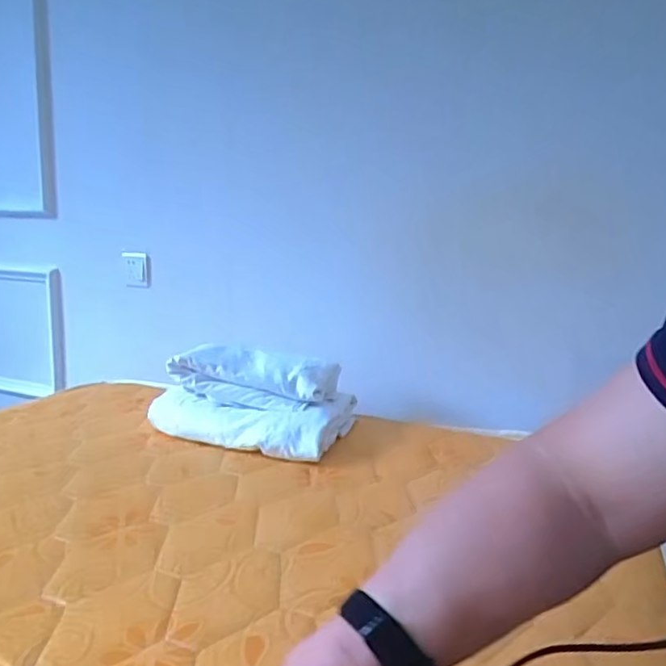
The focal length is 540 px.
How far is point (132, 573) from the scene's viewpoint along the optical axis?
580 mm

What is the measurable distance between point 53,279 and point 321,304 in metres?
0.77

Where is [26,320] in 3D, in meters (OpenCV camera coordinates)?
(-0.935, -0.040, 1.676)

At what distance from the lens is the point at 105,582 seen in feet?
1.86

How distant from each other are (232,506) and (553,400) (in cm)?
104.2

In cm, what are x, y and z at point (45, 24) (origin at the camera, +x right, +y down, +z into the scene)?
(-70.0, -75.2, 132.1)

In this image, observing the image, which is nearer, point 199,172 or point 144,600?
point 144,600

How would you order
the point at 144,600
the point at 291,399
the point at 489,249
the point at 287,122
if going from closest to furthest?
the point at 144,600, the point at 287,122, the point at 291,399, the point at 489,249

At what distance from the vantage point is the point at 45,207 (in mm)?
1521

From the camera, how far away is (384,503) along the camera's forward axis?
0.73 meters

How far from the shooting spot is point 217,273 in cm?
140.9

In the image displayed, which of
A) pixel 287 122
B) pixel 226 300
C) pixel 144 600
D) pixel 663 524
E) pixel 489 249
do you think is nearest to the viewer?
pixel 663 524

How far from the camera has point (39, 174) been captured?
145.2 centimetres

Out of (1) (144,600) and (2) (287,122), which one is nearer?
(1) (144,600)

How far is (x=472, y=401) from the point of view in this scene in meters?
1.49

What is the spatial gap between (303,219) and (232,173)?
241 millimetres

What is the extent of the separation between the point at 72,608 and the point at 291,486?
1.041ft

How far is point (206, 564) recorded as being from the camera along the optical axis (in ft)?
1.97

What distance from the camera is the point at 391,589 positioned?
0.35m

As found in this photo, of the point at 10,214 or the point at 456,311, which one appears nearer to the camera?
the point at 456,311

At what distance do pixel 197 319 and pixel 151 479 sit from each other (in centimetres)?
85.1

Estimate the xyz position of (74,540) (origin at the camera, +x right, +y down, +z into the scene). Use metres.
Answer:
(-0.296, 0.238, 0.635)

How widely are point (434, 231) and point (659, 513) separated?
2.813ft
